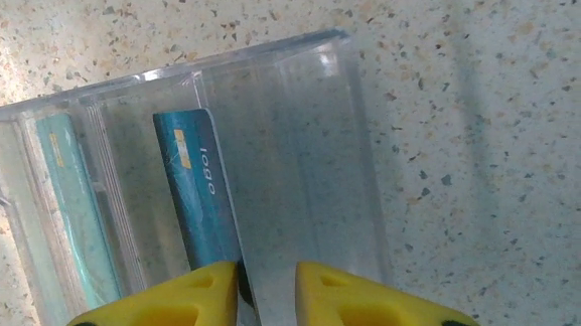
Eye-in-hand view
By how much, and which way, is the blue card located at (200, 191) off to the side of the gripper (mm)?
17 millimeters left

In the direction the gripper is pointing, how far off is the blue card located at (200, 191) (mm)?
17 millimeters

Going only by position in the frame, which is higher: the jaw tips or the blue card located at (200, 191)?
the blue card located at (200, 191)

